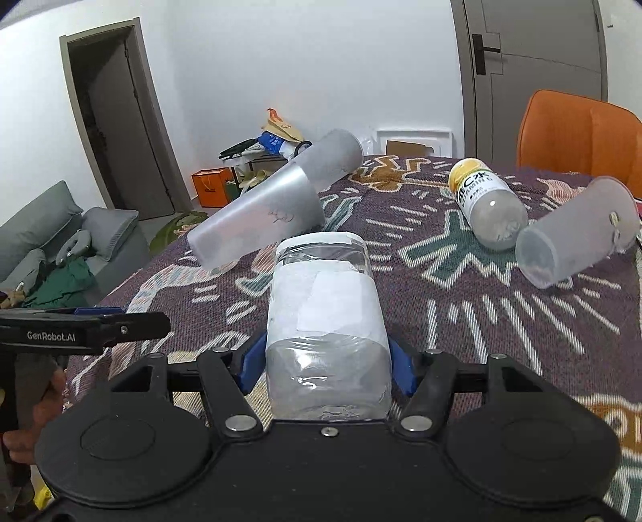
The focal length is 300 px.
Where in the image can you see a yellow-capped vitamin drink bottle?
(486, 200)

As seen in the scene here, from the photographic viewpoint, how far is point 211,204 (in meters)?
2.50

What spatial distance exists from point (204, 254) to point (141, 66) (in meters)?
2.74

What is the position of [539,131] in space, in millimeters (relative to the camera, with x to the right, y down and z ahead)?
(507, -325, 536)

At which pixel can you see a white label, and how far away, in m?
(325, 317), 0.124 m

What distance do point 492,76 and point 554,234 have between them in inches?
60.26

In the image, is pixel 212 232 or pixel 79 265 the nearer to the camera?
pixel 212 232

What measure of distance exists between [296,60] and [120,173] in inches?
88.37

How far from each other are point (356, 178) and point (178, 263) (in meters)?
0.31

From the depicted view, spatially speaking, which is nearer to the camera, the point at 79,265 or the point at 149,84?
the point at 79,265

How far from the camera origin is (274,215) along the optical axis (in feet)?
1.04

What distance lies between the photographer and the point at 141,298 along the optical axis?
0.32 meters

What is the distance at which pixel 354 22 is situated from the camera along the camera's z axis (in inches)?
51.40

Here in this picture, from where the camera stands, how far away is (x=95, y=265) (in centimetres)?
121.6

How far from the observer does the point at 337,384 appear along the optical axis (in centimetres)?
10.8

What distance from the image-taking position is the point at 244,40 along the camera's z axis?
1.58m

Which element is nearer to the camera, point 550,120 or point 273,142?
point 550,120

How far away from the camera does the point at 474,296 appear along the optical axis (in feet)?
0.76

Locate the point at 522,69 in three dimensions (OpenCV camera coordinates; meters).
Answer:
(1.008, -1.023, 1.054)
